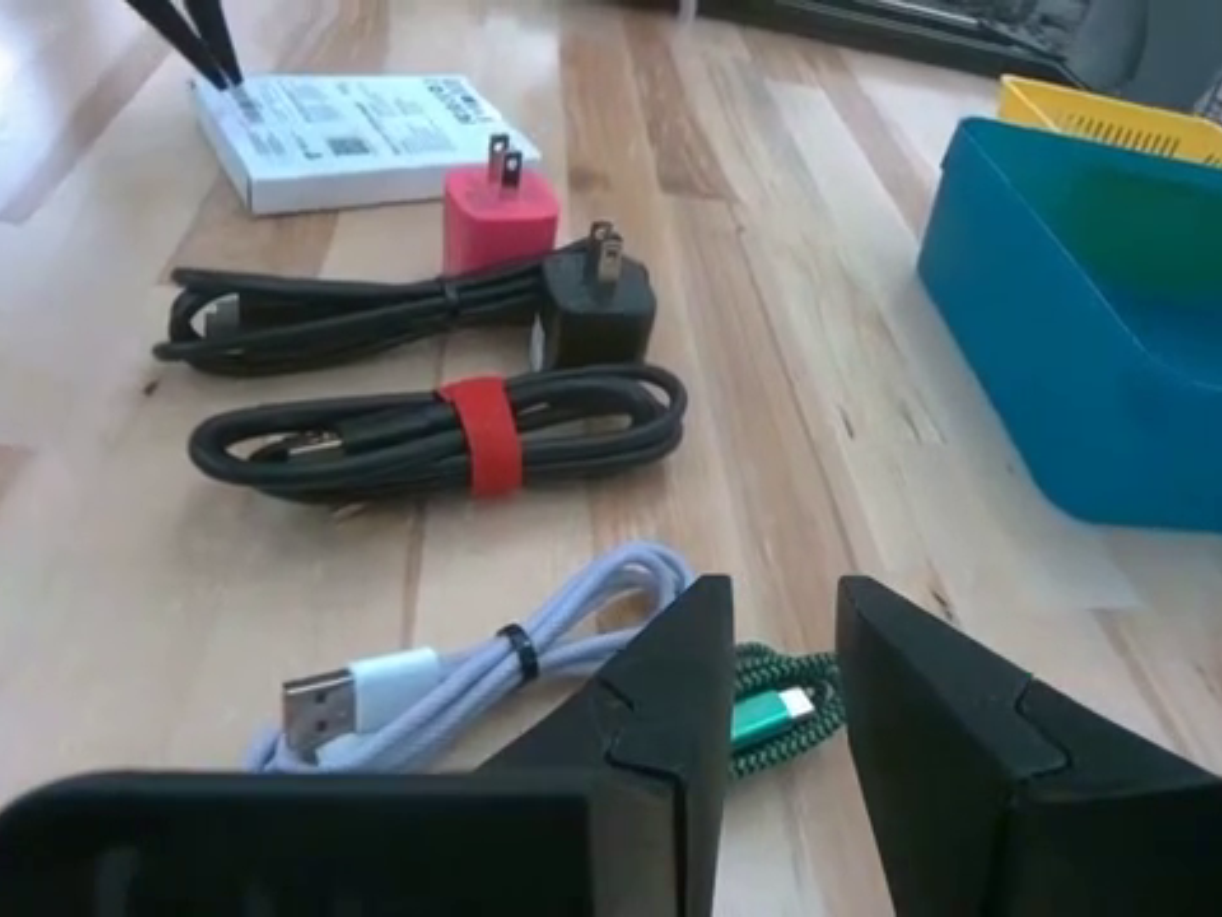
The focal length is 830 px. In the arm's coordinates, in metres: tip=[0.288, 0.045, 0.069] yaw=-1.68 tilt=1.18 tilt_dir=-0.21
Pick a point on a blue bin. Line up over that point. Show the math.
Blue bin: pixel (1215, 332)
Going straight down, the gripper lands at: (647, 867)
Offset right in the image ~ 0.277 m
Offset up in the image ~ 0.288 m
Image right, in the arm's axes = (cos(yaw), sin(yaw)) = (cos(-1.68), sin(-1.68)) = (-0.109, -0.994)
Image up, in the arm's axes = (-sin(yaw), cos(yaw)) = (0.994, -0.109)
Move = offset right * image right + offset up * image up = 0.277 * (-0.109, -0.994) + 0.288 * (0.994, -0.109) = (0.256, -0.307) m
Target = tip + move = (0.288, 0.045) + (0.256, -0.307) = (0.544, -0.262) m
Length of the move = sqrt(0.256**2 + (-0.307)**2) = 0.400 m
Already lined up (within 0.02 m)? 0.400 >= 0.02, so no
